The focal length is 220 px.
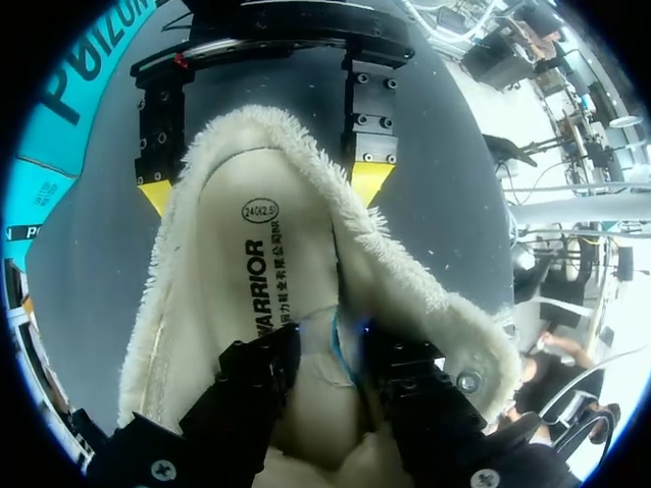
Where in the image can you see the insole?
[265,286]

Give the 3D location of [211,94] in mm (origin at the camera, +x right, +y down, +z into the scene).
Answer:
(-79, -104, 107)

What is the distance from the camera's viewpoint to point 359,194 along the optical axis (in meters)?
0.094

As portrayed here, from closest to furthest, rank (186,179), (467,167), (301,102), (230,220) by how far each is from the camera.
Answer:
(186,179) < (230,220) < (301,102) < (467,167)

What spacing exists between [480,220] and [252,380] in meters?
0.185

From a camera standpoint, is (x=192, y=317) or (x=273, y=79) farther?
(x=273, y=79)

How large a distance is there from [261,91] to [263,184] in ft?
0.255

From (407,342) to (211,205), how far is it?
0.107 metres

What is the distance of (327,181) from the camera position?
82mm

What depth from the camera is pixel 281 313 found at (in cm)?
10.4

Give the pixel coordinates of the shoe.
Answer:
(407, 295)

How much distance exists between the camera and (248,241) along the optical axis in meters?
0.099

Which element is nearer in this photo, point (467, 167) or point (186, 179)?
point (186, 179)

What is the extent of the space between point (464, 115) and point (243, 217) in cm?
20.7

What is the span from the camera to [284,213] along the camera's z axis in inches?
3.95

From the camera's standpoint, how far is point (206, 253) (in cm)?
9.2

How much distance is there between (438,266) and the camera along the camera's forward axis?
13.3 centimetres

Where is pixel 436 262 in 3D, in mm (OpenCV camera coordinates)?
(75, 12, 133)

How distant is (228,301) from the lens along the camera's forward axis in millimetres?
96
